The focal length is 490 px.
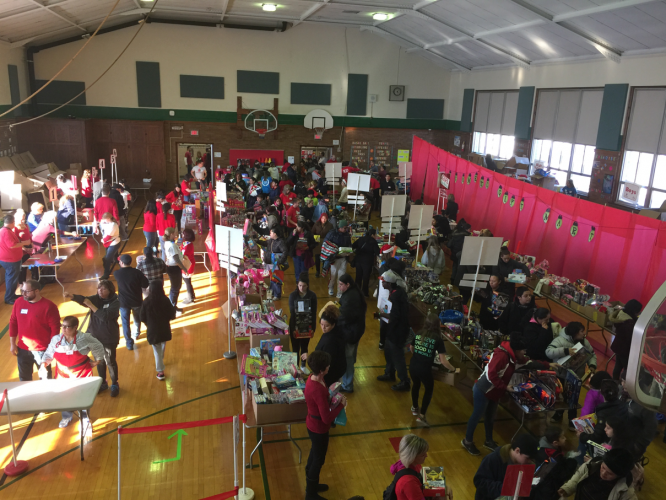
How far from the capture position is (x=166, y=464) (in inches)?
206

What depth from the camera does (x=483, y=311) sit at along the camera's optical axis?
7309 mm

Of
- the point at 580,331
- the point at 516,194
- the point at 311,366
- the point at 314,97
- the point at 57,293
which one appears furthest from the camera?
the point at 314,97

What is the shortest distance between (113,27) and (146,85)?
2371mm

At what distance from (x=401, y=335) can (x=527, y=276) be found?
3.74 metres

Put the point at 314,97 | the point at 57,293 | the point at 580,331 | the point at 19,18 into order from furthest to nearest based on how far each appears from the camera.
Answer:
1. the point at 314,97
2. the point at 19,18
3. the point at 57,293
4. the point at 580,331

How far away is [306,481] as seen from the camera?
480 cm

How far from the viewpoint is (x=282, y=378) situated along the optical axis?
17.7 ft

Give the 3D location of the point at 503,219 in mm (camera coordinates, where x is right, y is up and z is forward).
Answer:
(4269, 764, 12320)

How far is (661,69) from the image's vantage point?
11.7 metres

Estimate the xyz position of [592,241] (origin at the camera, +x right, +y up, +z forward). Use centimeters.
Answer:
(486, 16, 921)

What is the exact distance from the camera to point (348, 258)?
9969 mm

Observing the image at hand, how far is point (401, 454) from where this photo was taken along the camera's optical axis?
3.37 meters

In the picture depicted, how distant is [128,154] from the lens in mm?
20844

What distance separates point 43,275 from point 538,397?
378 inches

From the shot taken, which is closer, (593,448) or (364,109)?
(593,448)

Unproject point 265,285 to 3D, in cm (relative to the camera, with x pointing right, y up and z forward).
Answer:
(-109, -57, 791)

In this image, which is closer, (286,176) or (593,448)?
(593,448)

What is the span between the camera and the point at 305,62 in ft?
70.5

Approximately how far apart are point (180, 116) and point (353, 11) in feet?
27.7

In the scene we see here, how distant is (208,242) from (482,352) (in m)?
5.83

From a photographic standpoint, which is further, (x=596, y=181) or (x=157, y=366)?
(x=596, y=181)

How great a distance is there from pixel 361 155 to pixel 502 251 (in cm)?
1545
